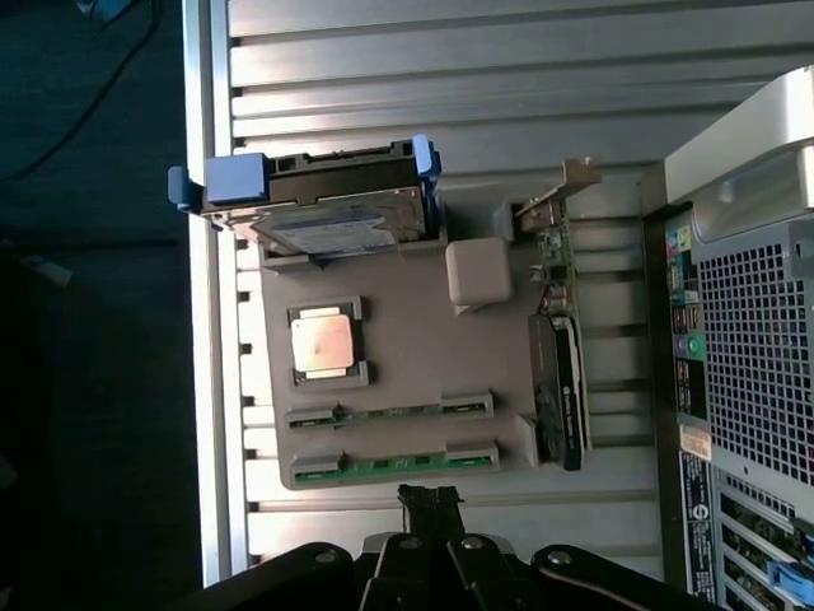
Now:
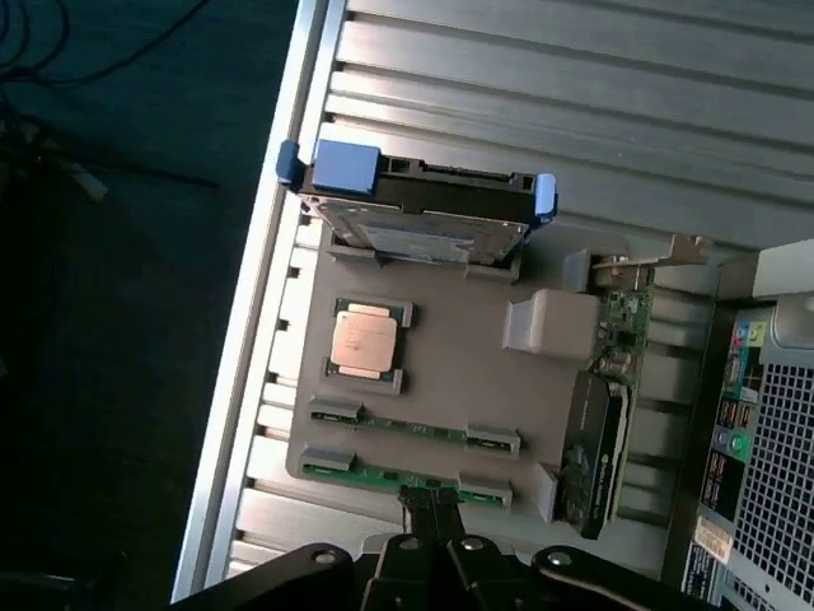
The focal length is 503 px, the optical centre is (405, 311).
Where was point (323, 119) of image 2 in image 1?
[234, 144]
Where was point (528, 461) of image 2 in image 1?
[508, 416]
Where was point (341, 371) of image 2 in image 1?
[308, 376]
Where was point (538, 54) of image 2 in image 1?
[419, 32]
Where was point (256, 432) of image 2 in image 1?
[245, 457]
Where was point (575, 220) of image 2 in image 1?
[494, 178]
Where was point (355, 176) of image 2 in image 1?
[245, 183]
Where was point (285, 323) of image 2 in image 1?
[248, 347]
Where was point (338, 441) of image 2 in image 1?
[323, 443]
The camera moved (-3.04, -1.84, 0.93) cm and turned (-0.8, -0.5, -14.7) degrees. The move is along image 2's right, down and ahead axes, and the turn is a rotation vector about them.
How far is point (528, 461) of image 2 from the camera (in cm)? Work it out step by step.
In image 1: (508, 416)
Lens distortion: small
With the camera's turn undone = (508, 416) rotated by (0.8, 0.5, 14.7) degrees = (483, 432)
Parallax in x = 483 − 528 = -45 px
Pixels from centre = 483 − 405 = 78 px
Depth = (focal length × move right − pixels from centre × move ahead) ÷ parallax = (503 × (-3.04) − 78 × 0.93) ÷ (-45) = (-1529.12 − 72.54) ÷ (-45) = -1601.66 ÷ (-45) = 35.6 cm
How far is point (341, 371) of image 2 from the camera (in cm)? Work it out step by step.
In image 1: (308, 376)
Lens distortion: small
With the camera's turn undone = (308, 376) rotated by (0.8, 0.5, 14.7) degrees = (300, 343)
Parallax in x = 300 − 341 = -41 px
Pixels from centre = 300 − 405 = -105 px
Depth = (focal length × move right − pixels from centre × move ahead) ÷ parallax = (503 × (-3.04) − (-105) × 0.93) ÷ (-41) = (-1529.12 − (-97.65)) ÷ (-41) = -1431.47 ÷ (-41) = 34.9 cm
